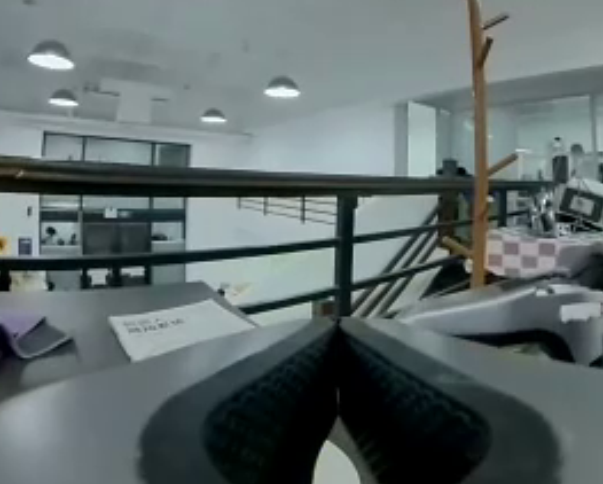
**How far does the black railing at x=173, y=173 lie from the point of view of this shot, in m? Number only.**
0.844

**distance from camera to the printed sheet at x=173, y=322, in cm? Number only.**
56.1

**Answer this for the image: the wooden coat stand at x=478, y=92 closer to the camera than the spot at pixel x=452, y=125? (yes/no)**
yes

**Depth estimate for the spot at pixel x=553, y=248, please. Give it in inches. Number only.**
54.1

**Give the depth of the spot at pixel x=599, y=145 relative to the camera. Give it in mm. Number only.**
3695

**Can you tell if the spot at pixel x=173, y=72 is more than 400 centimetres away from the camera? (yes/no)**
yes

